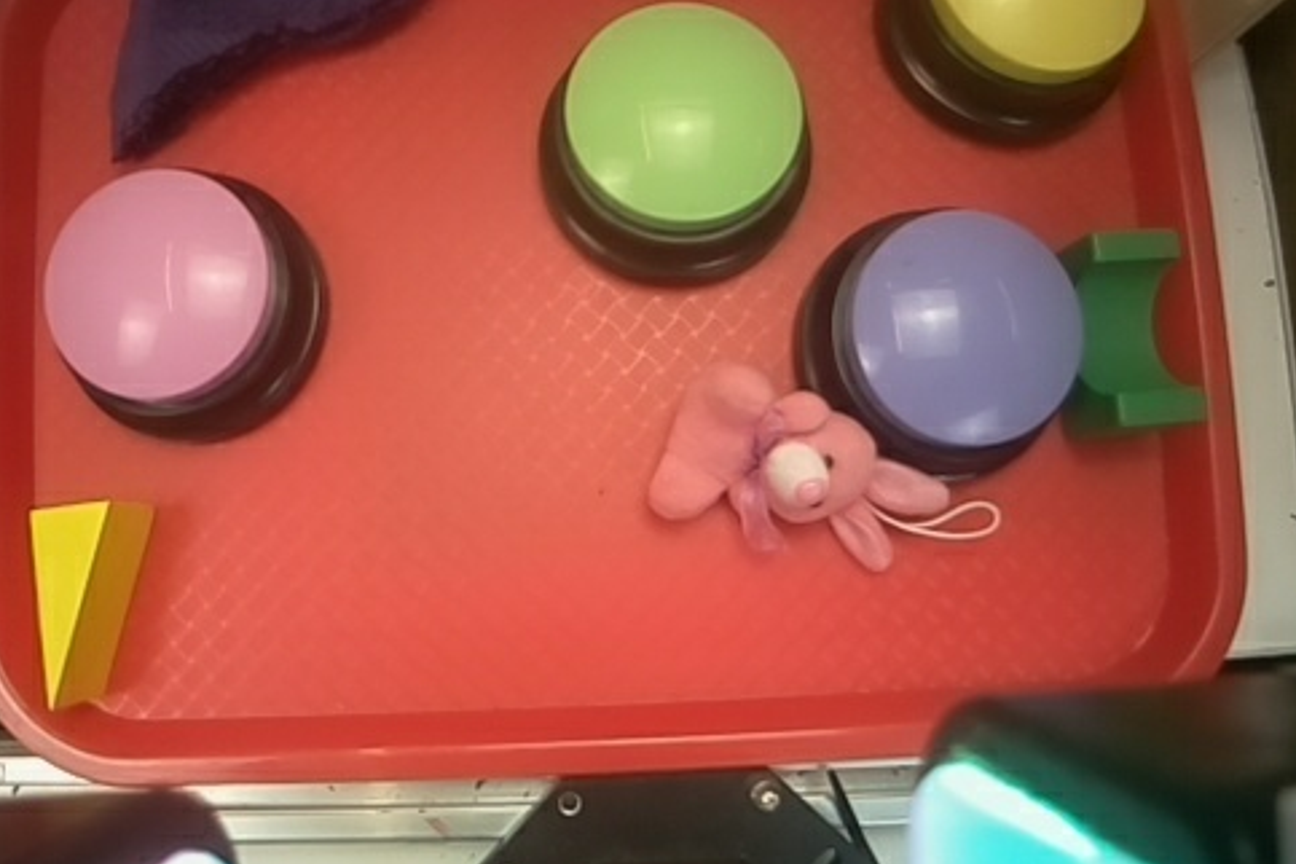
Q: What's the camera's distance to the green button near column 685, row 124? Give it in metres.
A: approximately 0.259 metres
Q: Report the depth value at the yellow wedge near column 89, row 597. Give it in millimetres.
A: approximately 261 millimetres
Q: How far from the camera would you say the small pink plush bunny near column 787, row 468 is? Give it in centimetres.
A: approximately 25.4 centimetres
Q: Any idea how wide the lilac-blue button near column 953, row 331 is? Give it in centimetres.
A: approximately 7.9 centimetres
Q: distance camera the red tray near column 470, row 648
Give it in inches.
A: approximately 11.2 inches
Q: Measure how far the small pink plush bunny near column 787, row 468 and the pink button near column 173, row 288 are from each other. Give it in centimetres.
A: approximately 18.8 centimetres
